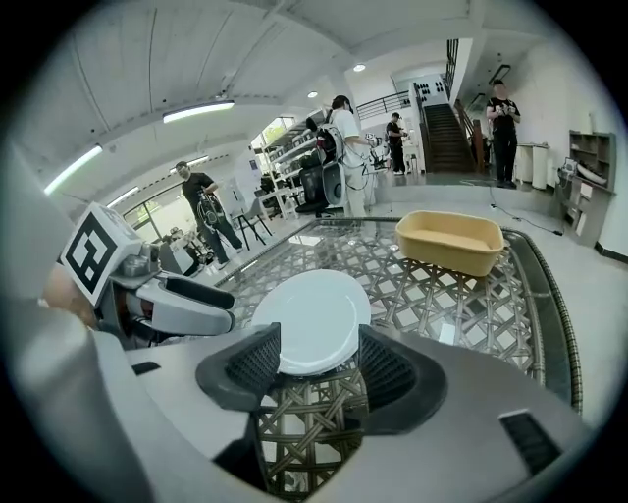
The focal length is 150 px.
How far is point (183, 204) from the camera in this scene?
3.98 m

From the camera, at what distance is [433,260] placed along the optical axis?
7.52 inches

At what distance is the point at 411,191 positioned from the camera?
2186mm

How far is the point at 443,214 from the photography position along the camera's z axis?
0.23 meters

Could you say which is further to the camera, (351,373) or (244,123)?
(244,123)

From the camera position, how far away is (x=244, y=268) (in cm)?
38.2

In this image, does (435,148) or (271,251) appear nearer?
(271,251)

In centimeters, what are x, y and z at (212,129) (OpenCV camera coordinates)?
(-250.9, -295.8, 248.5)

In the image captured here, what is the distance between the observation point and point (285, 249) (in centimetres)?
42.0

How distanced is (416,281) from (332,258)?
0.17 meters

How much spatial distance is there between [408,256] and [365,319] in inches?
5.52

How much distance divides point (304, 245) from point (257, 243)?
2586 mm

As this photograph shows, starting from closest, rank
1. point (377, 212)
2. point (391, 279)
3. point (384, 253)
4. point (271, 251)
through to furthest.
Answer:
1. point (391, 279)
2. point (384, 253)
3. point (271, 251)
4. point (377, 212)

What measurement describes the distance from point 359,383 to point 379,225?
0.35m

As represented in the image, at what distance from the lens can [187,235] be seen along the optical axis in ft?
8.76

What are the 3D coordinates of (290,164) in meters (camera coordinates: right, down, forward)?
(-0.585, -1.962, 2.992)

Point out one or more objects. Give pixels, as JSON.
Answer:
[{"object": "plate", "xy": [312, 320]}]

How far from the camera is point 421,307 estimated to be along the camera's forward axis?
6.33 inches
